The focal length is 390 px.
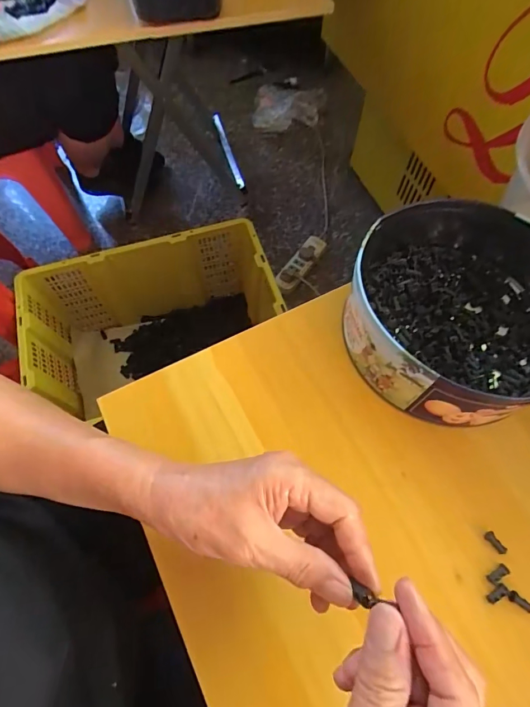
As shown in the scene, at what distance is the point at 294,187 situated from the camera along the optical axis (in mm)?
1136

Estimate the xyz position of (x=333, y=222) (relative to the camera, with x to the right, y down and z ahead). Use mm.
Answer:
(204, -391, 1171)

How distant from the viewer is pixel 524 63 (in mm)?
526

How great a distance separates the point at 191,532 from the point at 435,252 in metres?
0.349

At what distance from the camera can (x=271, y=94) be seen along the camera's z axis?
1.273 m

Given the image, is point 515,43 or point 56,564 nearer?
point 56,564

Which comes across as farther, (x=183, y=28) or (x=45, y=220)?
(x=45, y=220)

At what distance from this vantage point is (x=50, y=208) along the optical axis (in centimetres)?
101.3

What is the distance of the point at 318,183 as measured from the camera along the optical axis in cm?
115.7

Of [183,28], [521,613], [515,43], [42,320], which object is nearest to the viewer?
[521,613]

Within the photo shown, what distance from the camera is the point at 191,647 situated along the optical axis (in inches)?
11.42

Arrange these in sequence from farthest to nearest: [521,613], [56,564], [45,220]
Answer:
[45,220]
[56,564]
[521,613]

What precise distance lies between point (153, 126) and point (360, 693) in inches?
40.97

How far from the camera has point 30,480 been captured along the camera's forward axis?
0.887ft

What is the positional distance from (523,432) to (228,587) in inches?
10.96

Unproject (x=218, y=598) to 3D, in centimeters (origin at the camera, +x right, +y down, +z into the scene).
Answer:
(-3.6, 18.9, 30.3)

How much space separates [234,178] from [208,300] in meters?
0.359

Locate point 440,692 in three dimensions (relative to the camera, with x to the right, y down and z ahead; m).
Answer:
(0.077, 0.148, 0.171)

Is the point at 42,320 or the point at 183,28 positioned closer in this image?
the point at 183,28

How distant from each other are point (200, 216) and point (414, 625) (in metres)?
1.106

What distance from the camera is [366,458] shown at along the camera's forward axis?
33.4 cm

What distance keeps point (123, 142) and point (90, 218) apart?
0.232 m

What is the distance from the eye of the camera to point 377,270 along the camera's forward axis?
0.391 metres
